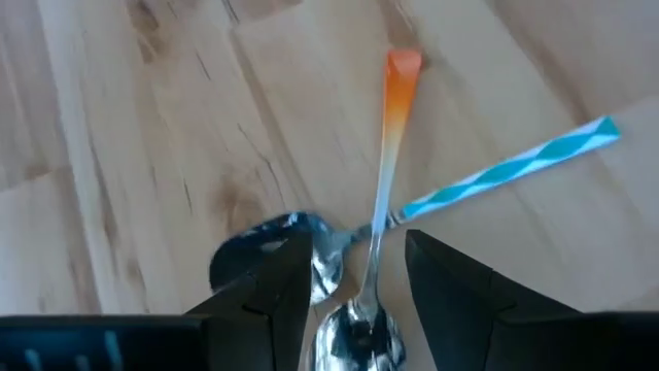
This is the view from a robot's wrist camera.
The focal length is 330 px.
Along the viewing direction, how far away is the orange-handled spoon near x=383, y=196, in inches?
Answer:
~5.6 inches
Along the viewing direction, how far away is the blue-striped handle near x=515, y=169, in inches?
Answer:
~5.5 inches
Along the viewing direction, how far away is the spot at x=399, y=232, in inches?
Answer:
~5.5 inches
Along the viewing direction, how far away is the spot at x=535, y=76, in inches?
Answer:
~6.2 inches
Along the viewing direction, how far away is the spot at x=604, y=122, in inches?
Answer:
~5.8 inches
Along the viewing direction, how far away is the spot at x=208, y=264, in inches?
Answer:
~5.4 inches
